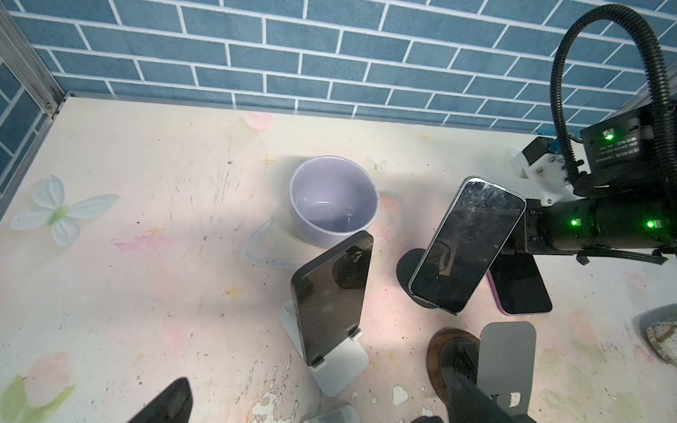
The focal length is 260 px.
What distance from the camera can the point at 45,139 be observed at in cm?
37.1

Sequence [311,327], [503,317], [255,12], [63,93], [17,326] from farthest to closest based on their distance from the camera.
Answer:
[63,93]
[255,12]
[503,317]
[17,326]
[311,327]

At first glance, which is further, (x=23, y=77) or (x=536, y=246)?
(x=23, y=77)

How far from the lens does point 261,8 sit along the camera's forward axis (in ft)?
1.360

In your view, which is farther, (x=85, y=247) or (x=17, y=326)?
(x=85, y=247)

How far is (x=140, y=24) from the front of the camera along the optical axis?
0.404m

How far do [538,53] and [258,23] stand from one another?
1.664ft

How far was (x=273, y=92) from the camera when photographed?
0.523m

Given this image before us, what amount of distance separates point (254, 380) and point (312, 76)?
478 millimetres

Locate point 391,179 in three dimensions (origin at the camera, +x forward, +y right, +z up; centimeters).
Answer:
(48.2, 9.2, 5.0)

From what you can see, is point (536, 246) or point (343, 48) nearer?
point (536, 246)

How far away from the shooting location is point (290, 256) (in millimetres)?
357

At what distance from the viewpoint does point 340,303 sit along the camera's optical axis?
0.714 ft

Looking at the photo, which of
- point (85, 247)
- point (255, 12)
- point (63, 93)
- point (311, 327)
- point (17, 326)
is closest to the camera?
point (311, 327)

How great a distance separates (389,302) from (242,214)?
244 millimetres

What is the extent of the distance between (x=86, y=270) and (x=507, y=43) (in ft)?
2.398

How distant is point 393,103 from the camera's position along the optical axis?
584mm

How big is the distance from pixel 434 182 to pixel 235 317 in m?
0.400

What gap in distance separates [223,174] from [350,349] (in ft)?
1.013

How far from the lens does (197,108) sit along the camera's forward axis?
47.3 centimetres

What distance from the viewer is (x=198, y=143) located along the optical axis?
430 millimetres

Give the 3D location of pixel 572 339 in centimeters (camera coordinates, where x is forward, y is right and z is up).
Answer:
(39.0, 33.8, -17.4)

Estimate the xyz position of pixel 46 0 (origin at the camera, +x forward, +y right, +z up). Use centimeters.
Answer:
(36.3, -41.3, 28.0)
